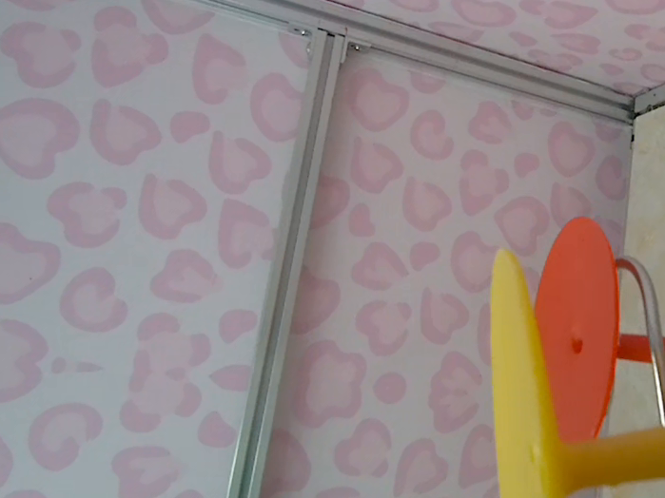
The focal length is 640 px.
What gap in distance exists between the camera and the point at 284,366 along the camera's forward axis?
2.437 ft

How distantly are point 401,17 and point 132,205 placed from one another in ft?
1.103

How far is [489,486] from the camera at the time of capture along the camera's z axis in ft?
2.607

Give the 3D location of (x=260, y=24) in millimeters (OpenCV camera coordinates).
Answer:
(-73, -238, 769)

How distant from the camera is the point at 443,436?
2.590 ft

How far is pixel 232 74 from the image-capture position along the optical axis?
0.766m

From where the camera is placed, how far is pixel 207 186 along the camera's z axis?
76.4cm

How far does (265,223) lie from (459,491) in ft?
1.225

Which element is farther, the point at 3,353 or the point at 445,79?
the point at 445,79

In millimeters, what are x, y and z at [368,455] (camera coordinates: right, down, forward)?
(49, 219, 780)

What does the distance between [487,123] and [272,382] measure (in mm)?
375

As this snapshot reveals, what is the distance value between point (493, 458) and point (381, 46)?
489 millimetres

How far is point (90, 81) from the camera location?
754 millimetres

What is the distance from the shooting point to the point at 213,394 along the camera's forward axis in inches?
30.06

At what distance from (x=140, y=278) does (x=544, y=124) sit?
0.489 metres

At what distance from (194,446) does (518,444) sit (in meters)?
0.692

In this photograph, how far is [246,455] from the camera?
28.96 inches

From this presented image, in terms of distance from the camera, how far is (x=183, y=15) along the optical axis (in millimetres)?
761

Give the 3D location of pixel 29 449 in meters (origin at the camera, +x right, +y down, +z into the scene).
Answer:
(-0.258, 0.169, 0.747)
